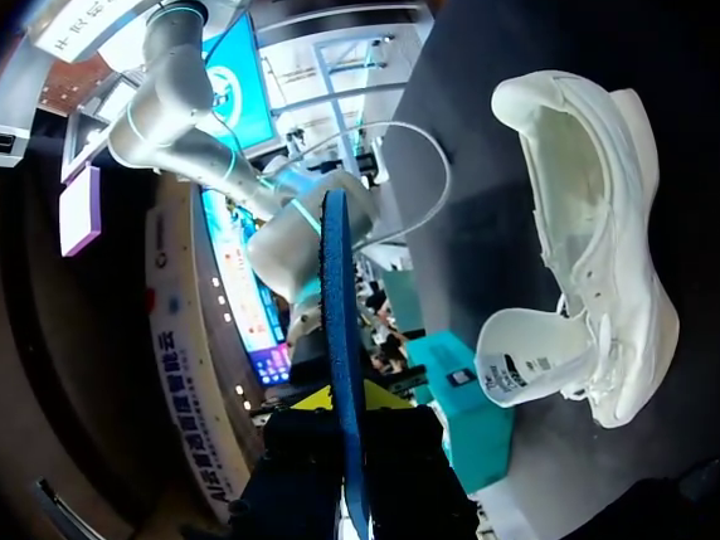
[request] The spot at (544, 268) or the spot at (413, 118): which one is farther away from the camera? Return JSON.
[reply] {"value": "spot at (413, 118)"}
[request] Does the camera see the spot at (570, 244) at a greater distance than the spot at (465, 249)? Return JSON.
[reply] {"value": false}
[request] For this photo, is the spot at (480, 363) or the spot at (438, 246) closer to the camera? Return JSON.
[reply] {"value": "spot at (480, 363)"}
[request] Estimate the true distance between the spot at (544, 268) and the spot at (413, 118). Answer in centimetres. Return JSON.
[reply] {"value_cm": 45.5}
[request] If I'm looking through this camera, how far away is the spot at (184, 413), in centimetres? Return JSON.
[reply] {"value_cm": 408.6}
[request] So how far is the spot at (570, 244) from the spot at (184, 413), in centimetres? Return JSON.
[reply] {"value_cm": 626.0}
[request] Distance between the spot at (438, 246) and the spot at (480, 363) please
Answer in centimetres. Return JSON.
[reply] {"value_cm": 56.3}
